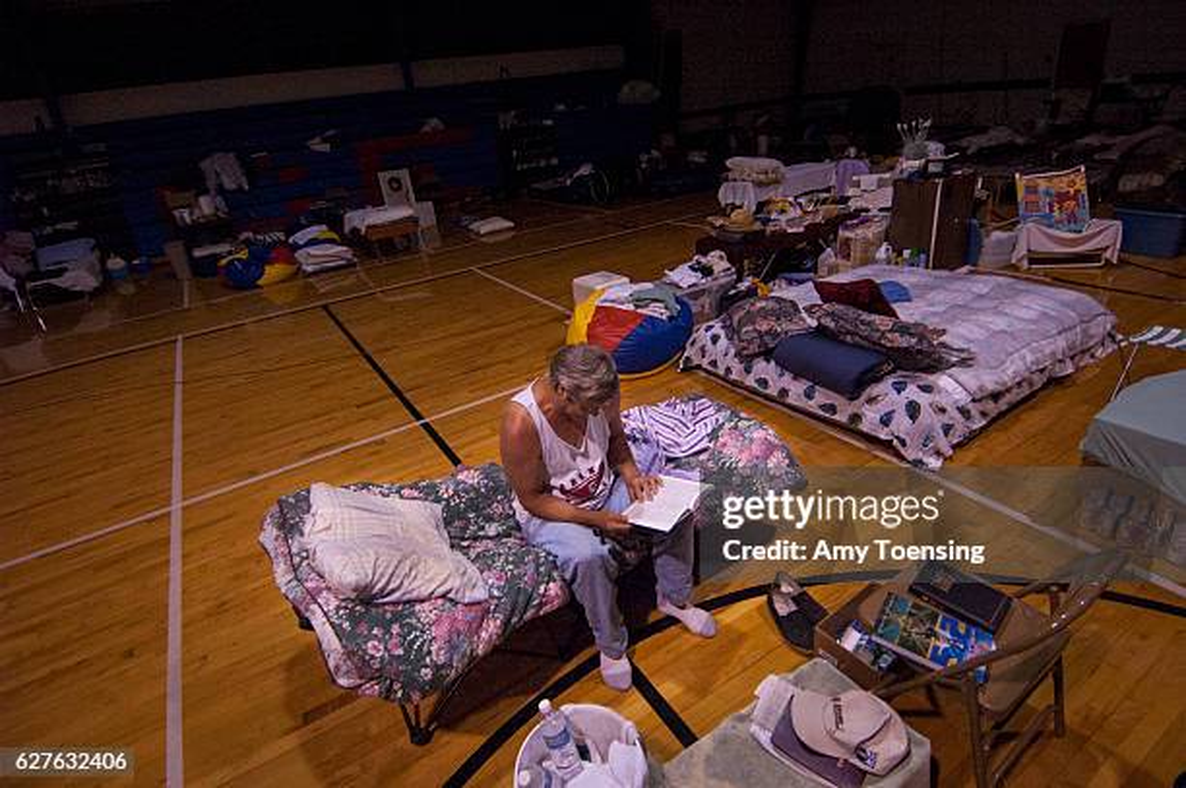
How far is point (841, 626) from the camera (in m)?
2.277
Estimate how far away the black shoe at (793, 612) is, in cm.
265.0
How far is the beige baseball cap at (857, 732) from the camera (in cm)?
176.4
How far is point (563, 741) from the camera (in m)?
1.810
